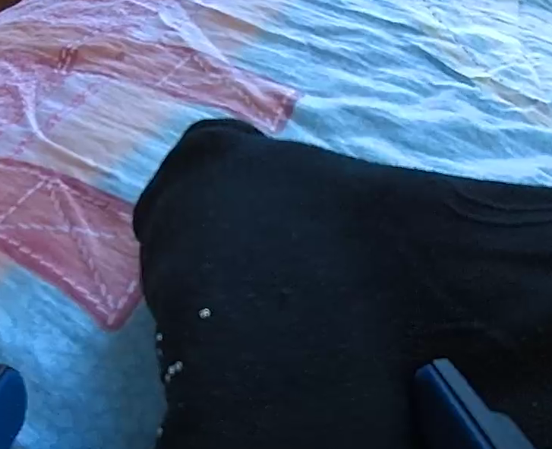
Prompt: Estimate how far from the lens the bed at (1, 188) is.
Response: Roughly 17.0cm.

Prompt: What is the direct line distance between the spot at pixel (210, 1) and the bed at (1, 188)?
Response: Roughly 20.1cm.

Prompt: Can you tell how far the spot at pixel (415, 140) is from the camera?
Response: Roughly 20.7cm.

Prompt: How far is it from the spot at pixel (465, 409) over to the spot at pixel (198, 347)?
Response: Roughly 5.5cm.

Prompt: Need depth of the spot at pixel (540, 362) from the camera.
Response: Roughly 10.4cm.

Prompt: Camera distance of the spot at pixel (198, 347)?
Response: Roughly 8.7cm.

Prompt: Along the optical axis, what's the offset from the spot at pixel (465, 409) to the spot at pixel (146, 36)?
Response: Roughly 17.7cm.

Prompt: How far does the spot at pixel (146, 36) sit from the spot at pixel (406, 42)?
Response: Roughly 16.5cm.

